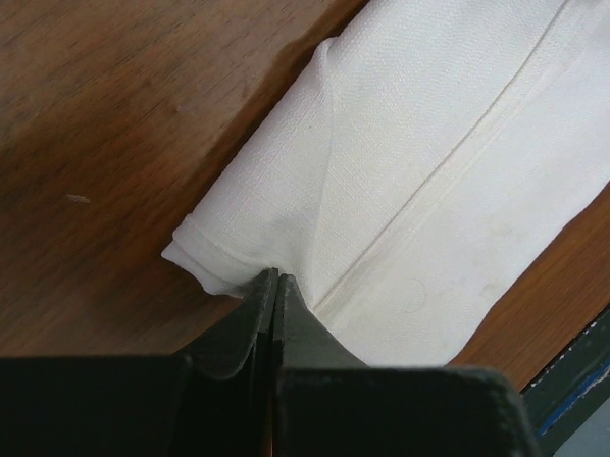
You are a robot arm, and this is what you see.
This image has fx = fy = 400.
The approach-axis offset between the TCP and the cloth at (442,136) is 4.7 centimetres.
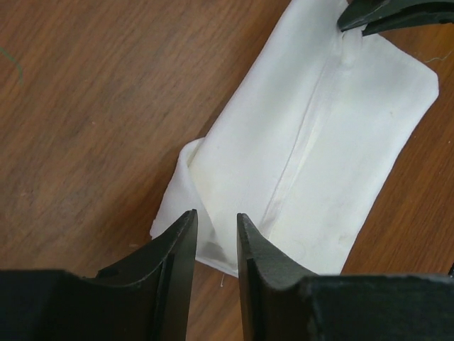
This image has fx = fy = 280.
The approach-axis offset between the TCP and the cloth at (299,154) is 8.6 centimetres.
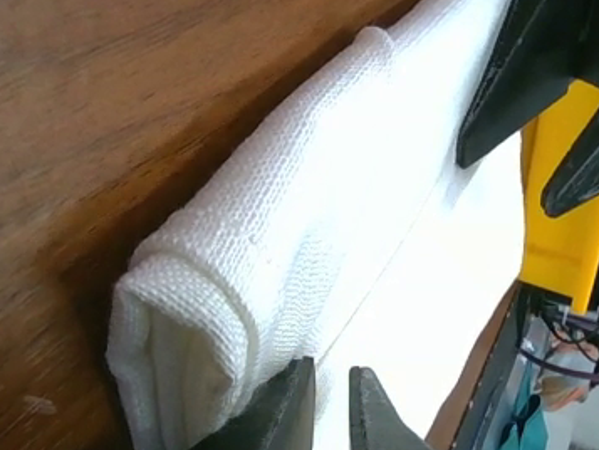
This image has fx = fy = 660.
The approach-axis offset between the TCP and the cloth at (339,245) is 2.3 centimetres.
